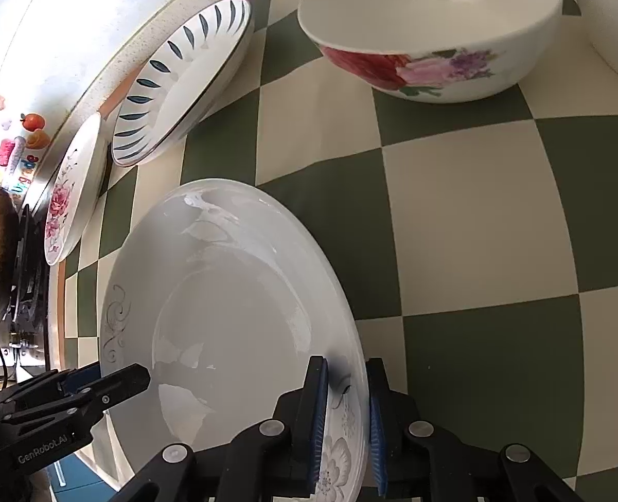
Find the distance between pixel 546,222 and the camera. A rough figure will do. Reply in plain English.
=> Looking through the camera, pixel 546,222 is about 4 in away.
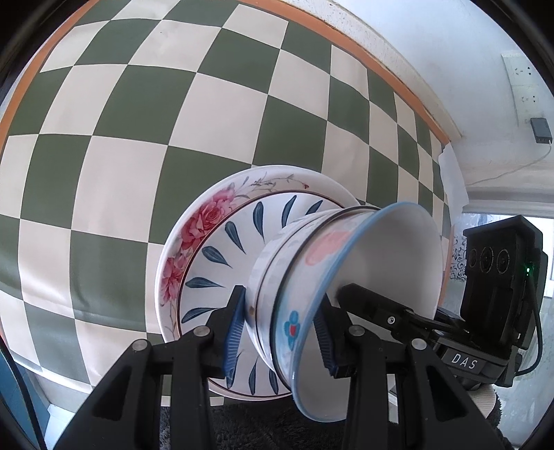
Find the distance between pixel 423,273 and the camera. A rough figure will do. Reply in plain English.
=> Looking through the camera, pixel 423,273 is about 5 in away.
